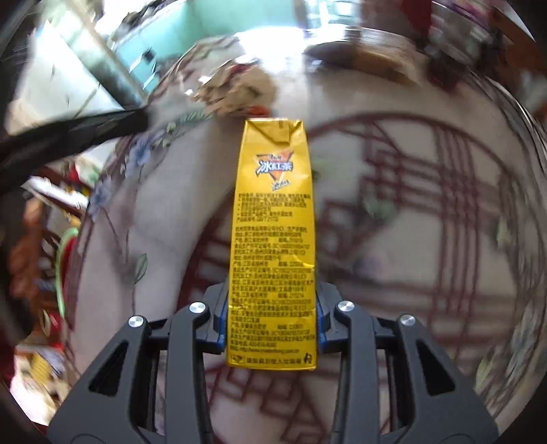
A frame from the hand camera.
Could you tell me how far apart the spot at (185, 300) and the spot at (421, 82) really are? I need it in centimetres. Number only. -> 36.2
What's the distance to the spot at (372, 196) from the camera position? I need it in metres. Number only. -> 0.151
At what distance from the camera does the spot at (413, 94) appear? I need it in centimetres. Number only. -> 17.7
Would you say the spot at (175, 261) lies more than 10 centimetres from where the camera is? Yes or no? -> yes
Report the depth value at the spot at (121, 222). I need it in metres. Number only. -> 0.197
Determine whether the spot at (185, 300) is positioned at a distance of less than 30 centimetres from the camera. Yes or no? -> yes
